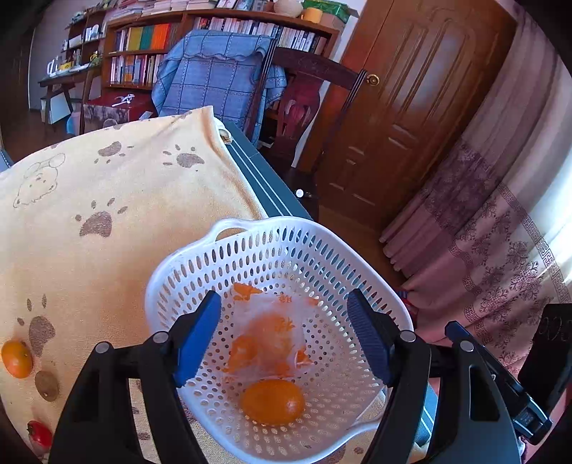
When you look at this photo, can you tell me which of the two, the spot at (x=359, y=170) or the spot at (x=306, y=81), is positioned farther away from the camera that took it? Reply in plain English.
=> Between the spot at (x=359, y=170) and the spot at (x=306, y=81), the more distant from the lens is the spot at (x=359, y=170).
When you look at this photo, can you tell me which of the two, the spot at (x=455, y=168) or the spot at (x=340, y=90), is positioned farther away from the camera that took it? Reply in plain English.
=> Between the spot at (x=455, y=168) and the spot at (x=340, y=90), the more distant from the lens is the spot at (x=340, y=90).
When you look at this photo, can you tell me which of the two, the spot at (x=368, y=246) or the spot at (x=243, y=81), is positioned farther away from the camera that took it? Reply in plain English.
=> Between the spot at (x=368, y=246) and the spot at (x=243, y=81), the more distant from the lens is the spot at (x=368, y=246).
